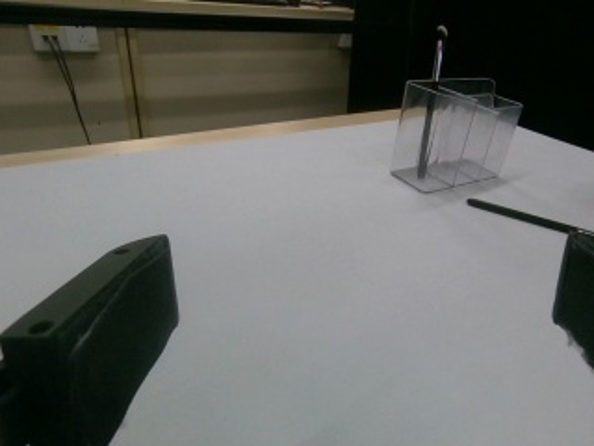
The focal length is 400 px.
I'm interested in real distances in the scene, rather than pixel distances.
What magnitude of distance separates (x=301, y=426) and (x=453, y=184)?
319mm

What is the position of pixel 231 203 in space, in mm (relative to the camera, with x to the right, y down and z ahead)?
(-58, -17, 365)

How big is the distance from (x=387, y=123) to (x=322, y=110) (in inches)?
53.15

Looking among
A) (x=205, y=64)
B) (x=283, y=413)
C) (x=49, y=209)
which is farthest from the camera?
(x=205, y=64)

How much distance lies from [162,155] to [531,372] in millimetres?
390

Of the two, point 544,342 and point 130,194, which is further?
point 130,194

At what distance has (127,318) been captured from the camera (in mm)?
74

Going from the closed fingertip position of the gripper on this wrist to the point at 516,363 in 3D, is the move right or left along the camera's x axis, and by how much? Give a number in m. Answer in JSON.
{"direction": "right", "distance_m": 0.110}

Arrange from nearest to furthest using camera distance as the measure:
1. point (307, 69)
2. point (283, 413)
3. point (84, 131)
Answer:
point (283, 413) → point (84, 131) → point (307, 69)

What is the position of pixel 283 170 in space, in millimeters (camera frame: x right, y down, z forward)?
(-14, -56, 433)

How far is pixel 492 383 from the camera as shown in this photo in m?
0.212

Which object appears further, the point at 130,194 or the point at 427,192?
the point at 427,192

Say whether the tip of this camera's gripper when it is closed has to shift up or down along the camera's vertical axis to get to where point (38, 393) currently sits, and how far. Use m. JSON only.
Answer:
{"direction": "down", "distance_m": 0.017}

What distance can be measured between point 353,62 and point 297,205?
47.39 inches

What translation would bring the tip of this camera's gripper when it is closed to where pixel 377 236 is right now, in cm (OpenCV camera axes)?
(5.0, 0.4, 21.9)

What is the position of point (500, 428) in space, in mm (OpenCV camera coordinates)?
(100, 101, 189)

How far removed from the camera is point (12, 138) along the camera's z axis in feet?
4.234

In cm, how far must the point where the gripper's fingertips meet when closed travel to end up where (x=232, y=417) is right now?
12.3

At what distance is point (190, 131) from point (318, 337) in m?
1.504

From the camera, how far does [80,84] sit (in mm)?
1332

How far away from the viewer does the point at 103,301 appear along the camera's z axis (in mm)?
69

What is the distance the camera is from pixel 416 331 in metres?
0.242

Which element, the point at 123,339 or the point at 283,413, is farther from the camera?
the point at 283,413

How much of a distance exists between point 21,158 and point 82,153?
6.0 cm

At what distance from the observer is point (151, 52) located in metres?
1.403

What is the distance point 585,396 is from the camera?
0.206 meters

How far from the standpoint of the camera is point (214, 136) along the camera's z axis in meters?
0.561
